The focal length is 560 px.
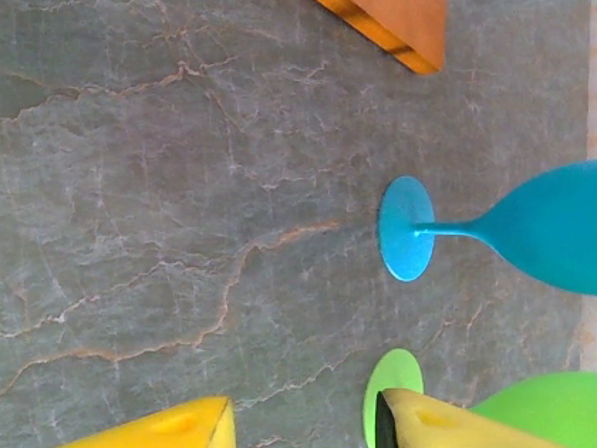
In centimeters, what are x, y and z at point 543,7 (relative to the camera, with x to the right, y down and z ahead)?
(28.5, -25.1, 64.0)

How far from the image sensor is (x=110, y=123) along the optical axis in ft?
0.754

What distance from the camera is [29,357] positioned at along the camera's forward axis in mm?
205

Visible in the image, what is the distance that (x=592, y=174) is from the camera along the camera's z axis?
30.0cm

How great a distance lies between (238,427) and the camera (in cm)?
28.5

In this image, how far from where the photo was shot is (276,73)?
0.304 metres

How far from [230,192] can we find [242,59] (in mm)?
69

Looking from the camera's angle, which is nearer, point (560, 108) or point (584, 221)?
point (584, 221)

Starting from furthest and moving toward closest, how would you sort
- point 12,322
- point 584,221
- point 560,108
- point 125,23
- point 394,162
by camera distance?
point 560,108 > point 394,162 > point 584,221 > point 125,23 > point 12,322

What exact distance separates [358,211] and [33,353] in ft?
0.699

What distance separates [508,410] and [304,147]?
185 millimetres

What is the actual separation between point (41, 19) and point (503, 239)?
0.877 ft

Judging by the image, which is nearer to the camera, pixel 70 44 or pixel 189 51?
pixel 70 44

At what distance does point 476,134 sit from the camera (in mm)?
495

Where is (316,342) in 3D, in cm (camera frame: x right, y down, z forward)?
(1.0, 6.8, 32.6)

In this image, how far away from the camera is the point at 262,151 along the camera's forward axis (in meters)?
0.295

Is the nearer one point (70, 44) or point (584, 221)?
point (70, 44)

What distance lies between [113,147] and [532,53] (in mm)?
527

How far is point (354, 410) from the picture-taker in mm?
353

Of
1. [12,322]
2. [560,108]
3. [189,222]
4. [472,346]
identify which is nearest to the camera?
[12,322]

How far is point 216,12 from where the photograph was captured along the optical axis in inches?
10.73

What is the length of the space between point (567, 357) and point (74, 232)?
2.100 feet

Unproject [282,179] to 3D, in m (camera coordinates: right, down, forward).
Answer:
(-0.009, -0.024, 0.307)
